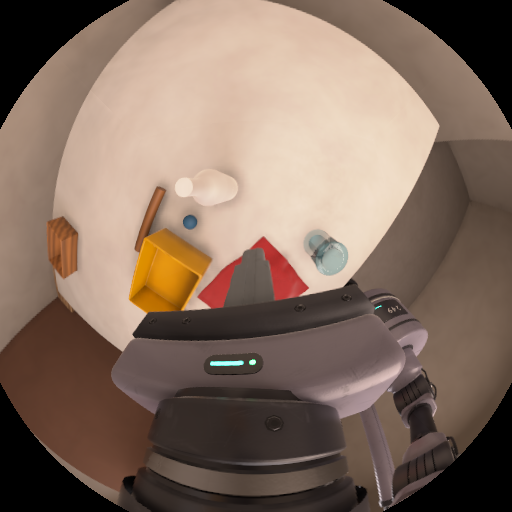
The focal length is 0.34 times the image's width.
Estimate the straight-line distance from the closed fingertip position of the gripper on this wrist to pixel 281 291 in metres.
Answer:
0.401

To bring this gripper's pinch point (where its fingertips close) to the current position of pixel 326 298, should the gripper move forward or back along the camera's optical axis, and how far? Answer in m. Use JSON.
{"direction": "back", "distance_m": 0.118}

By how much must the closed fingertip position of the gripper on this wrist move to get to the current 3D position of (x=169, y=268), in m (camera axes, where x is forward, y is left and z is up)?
(0.372, 0.306, -0.041)

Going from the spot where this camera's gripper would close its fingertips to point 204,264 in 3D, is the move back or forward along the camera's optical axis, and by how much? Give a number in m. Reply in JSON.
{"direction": "forward", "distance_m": 0.300}

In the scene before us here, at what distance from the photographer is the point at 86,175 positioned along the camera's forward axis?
42.2cm

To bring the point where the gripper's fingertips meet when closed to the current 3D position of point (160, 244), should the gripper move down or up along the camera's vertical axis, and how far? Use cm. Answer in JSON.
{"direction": "up", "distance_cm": 3.5}

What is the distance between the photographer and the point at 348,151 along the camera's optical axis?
15.96 inches

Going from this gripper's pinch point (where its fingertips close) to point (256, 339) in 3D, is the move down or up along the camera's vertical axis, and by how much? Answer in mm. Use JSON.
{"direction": "down", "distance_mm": 26}

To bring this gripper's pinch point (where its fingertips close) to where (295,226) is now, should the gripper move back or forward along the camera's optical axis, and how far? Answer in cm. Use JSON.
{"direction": "forward", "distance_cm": 31.6}

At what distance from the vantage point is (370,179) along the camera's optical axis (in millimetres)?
432

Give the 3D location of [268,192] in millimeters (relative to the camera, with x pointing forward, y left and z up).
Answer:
(467, -36, 181)

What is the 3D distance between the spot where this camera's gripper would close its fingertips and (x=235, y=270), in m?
0.051

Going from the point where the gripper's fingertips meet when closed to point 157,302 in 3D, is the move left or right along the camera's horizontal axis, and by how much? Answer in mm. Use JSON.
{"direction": "left", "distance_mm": 376}

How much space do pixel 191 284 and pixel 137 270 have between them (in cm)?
20.0

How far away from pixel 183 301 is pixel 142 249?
27.8cm

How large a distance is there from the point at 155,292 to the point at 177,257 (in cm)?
29.3

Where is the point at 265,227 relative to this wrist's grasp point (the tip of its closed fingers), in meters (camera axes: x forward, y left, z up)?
(0.320, -0.029, 0.088)

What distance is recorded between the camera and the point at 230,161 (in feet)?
1.428

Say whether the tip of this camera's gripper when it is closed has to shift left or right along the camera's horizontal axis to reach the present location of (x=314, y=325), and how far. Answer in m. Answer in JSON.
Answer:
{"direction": "right", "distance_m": 0.022}

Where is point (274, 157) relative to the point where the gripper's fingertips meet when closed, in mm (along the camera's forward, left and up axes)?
(243, -53, 281)
